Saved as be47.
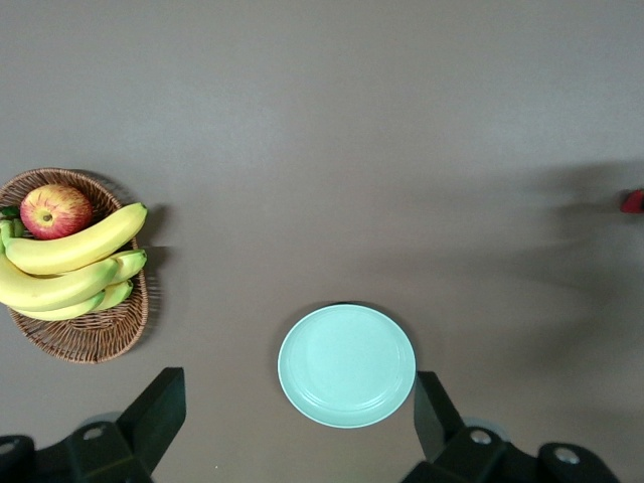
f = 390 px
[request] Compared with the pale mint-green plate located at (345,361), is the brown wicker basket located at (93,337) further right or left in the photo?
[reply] left
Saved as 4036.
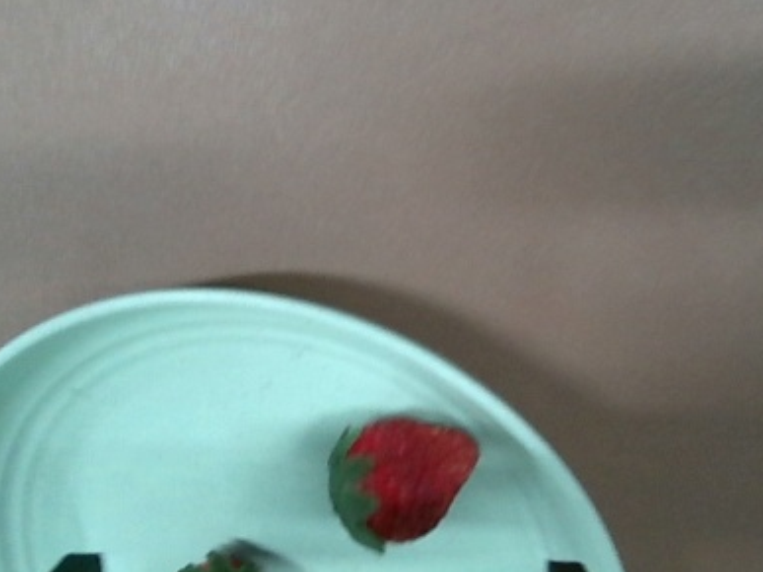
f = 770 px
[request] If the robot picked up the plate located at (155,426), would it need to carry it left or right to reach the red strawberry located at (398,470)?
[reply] right
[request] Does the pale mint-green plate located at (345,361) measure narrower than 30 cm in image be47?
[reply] yes
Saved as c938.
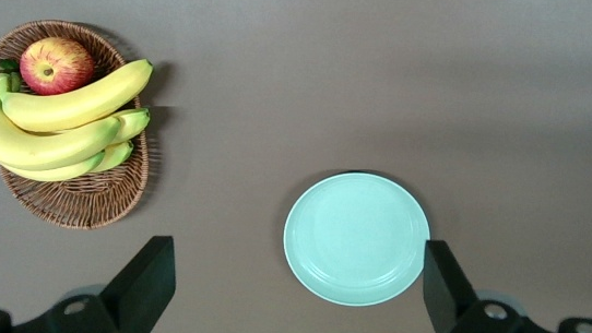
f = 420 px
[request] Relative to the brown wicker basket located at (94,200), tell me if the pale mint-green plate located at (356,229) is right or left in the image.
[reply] right
